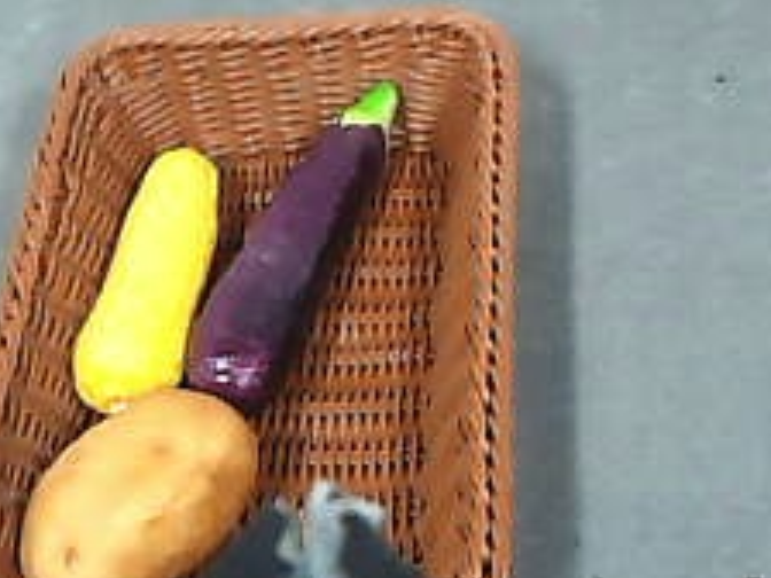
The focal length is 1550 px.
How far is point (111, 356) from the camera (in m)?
0.565
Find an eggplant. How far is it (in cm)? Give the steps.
Pixel: (290, 266)
Edges: (245, 237), (328, 278)
Size in the image = sqrt((328 - 245)**2 + (278 - 237)**2) = 93 px
True size ~ 3.6 cm
Depth = focal length * true size / size in the image = 1550 * 3.6 / 93 = 60.0 cm
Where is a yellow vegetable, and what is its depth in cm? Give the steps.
Pixel: (142, 280)
Edges: (107, 270), (200, 294)
Size in the image = sqrt((200 - 107)**2 + (294 - 270)**2) = 96 px
True size ~ 3.7 cm
Depth = focal length * true size / size in the image = 1550 * 3.7 / 96 = 59.7 cm
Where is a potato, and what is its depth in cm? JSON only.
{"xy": [135, 500], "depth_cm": 51.6}
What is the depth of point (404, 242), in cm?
63.9
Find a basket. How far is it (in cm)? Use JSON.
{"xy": [469, 280], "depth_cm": 57.0}
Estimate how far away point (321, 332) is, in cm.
61.7
